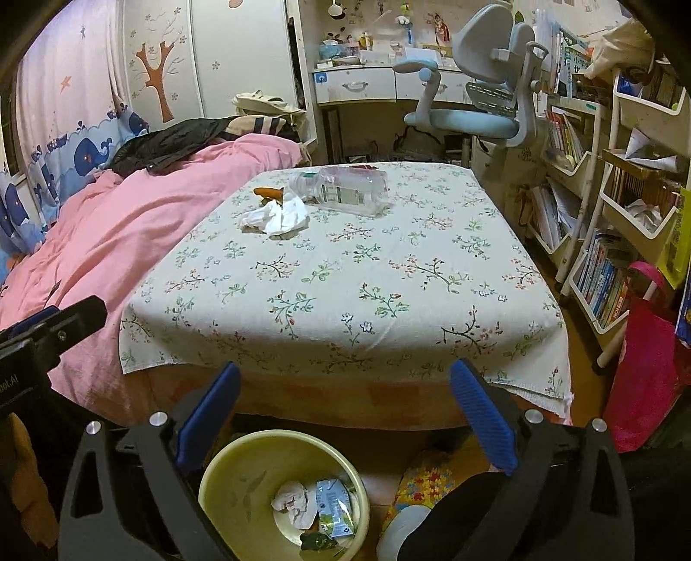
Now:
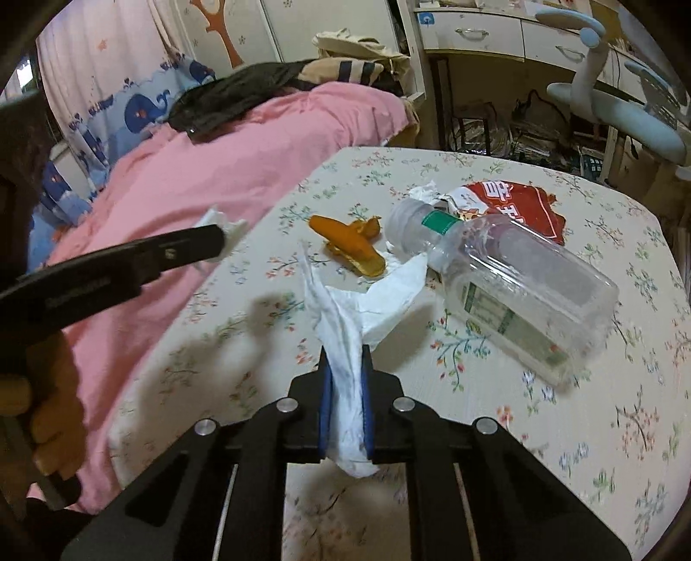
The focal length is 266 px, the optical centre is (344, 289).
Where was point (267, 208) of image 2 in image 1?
[223, 199]
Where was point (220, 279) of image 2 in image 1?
[203, 225]
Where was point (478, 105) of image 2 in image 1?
[364, 145]
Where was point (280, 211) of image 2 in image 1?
[231, 199]
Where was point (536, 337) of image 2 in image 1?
[350, 192]
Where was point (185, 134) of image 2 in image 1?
[144, 169]
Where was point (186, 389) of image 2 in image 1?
[193, 257]
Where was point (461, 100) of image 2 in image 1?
[350, 142]
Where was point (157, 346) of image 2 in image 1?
[166, 255]
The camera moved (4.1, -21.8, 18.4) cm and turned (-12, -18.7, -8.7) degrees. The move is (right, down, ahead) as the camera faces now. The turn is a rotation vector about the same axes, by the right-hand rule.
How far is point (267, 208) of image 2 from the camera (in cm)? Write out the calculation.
In image 1: (223, 199)
Lens distortion: too large to triangulate
Depth: about 31.4 cm
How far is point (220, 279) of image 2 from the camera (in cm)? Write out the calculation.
In image 1: (203, 225)
Lens distortion: too large to triangulate
Depth: about 24.4 cm
